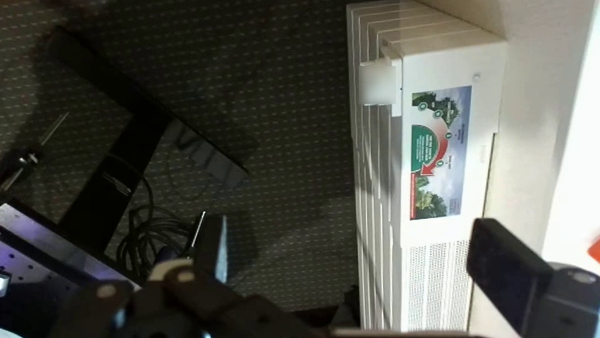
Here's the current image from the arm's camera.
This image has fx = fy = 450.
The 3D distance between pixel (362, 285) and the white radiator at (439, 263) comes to 548 mm.
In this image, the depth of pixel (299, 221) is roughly 1476 mm.
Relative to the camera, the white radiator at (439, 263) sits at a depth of 745 mm.
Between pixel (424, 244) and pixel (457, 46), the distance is 305 mm.
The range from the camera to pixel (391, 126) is 695 mm.
